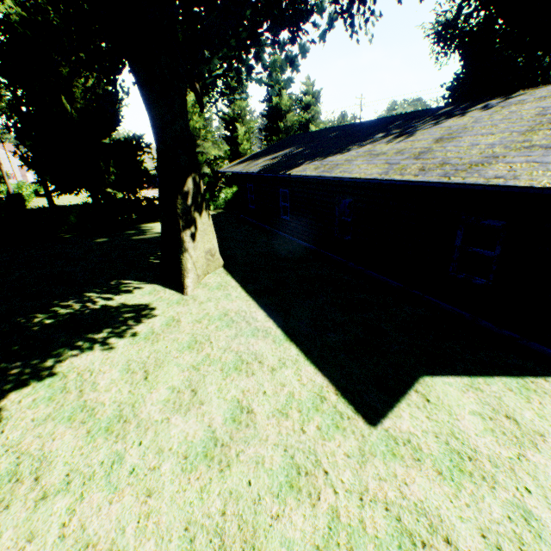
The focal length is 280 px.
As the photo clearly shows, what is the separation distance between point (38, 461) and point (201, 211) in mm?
8114

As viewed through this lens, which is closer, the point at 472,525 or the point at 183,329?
the point at 472,525

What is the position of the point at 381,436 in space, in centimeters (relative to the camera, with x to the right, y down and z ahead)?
(172, 261, 446)

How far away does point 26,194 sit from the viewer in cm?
3622

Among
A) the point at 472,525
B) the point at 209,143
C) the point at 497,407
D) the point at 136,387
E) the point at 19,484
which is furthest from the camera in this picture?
the point at 209,143

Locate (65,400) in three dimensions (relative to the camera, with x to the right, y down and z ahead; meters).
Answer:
(-4.20, 2.50, 5.50)

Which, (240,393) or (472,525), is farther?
(240,393)

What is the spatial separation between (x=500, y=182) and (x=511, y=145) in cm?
198

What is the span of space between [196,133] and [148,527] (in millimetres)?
26161

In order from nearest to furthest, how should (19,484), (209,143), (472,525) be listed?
(472,525), (19,484), (209,143)

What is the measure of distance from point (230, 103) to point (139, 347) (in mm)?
26887

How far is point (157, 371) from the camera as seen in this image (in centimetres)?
614

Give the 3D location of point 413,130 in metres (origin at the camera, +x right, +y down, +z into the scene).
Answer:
(5.03, -5.28, 10.03)

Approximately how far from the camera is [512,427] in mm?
4488

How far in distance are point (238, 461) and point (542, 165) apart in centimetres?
720

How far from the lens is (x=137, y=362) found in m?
6.44

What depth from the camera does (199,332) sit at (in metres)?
7.45

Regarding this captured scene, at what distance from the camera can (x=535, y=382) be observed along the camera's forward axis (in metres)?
5.31

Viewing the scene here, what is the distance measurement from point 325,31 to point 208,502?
1720 centimetres

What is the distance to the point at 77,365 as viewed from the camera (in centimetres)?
647

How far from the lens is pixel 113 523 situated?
356 cm

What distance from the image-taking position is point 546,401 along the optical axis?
491 cm

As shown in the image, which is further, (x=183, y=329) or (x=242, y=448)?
(x=183, y=329)
